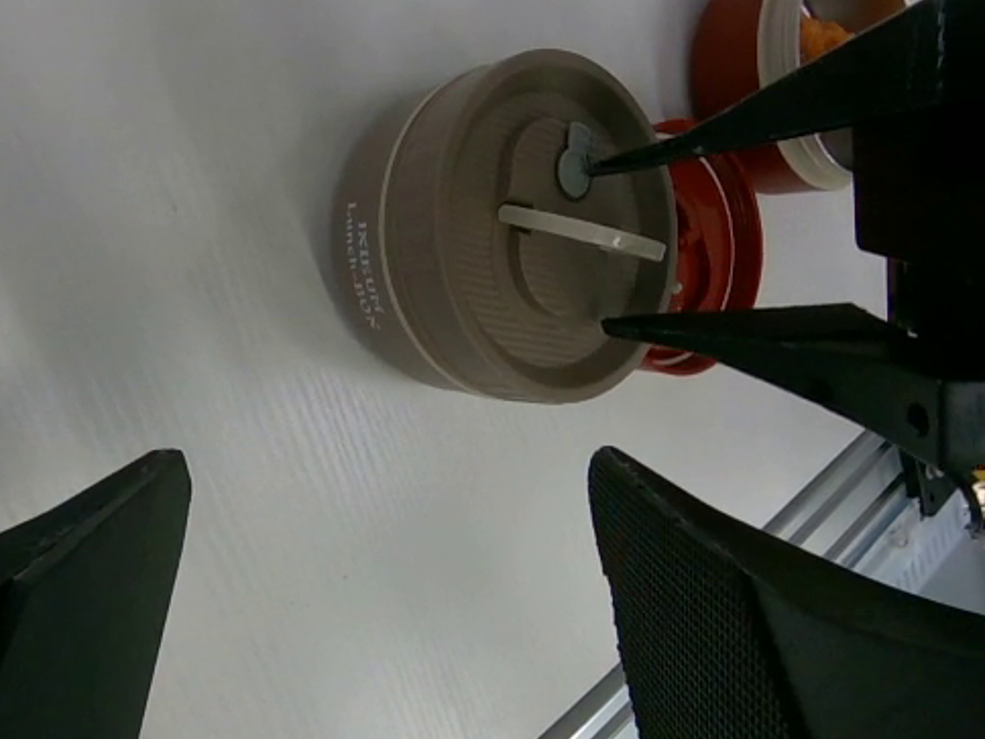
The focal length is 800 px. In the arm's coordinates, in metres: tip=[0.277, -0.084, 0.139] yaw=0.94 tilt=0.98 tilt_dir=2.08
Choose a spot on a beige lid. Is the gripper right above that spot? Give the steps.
Beige lid: at (507, 231)
Spot straight below the gripper: (179, 424)
Error right in the image ≈ 0.087 m
Error up in the image ≈ 0.060 m
Image right, in the arm's axes = (cos(yaw), sin(yaw)) = (cos(0.94), sin(0.94)) = (0.590, 0.808)
Image up, in the arm's axes = (-sin(yaw), cos(yaw)) = (-0.808, 0.590)
Move = error right × image right + error up × image up = 0.087 × (0.590, 0.808) + 0.060 × (-0.808, 0.590) = (0.003, 0.106) m
Target = tip + move = (0.277, -0.084) + (0.003, 0.106) = (0.280, 0.022) m
Length of the move = √(0.003² + 0.106²) = 0.106 m
Lined up (within 0.02 m)? 0.106 ≥ 0.02, so no
